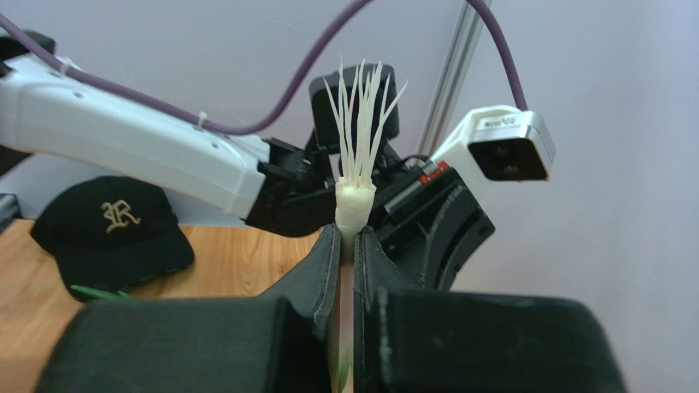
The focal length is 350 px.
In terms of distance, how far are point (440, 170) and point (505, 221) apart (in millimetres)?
318

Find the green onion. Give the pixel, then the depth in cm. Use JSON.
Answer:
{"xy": [356, 201], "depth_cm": 12.7}

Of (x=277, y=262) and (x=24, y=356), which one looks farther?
(x=277, y=262)

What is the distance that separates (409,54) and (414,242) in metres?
0.46

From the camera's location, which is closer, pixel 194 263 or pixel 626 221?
pixel 626 221

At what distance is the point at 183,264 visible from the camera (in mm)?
527

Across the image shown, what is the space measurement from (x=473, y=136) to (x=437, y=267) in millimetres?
85

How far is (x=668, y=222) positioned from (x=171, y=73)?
0.64m

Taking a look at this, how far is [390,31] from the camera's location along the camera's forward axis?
57.4 cm

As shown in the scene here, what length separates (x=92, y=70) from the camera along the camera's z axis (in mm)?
528

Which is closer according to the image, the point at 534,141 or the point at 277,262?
the point at 534,141

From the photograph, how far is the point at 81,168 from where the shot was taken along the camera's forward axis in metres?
0.60

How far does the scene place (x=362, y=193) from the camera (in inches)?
5.01

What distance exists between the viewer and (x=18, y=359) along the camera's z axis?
38.9 centimetres

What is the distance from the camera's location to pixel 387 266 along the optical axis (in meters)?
0.10

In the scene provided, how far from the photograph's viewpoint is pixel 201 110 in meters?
0.58

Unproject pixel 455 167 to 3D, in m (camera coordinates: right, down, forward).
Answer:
(0.072, -0.018, 0.228)

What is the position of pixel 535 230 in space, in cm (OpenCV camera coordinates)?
(23.6, 4.4, 43.2)
